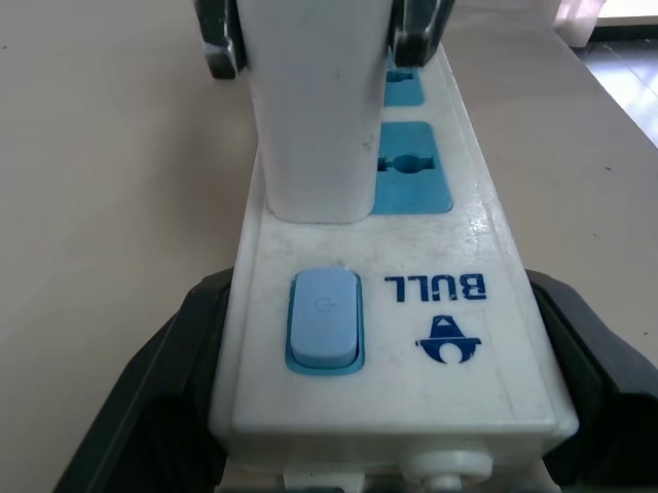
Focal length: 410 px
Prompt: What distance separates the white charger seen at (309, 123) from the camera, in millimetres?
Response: It's 67 millimetres away.

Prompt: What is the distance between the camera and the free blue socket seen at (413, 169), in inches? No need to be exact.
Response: Approximately 4 inches.

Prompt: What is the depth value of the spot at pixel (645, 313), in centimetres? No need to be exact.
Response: Maybe 11 centimetres.

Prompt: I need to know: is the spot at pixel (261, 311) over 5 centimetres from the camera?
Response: Yes

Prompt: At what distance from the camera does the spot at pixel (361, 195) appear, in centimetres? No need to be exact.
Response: Roughly 8 centimetres.

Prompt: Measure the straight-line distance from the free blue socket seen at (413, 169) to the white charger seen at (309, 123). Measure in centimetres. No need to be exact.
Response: 4 centimetres or so.

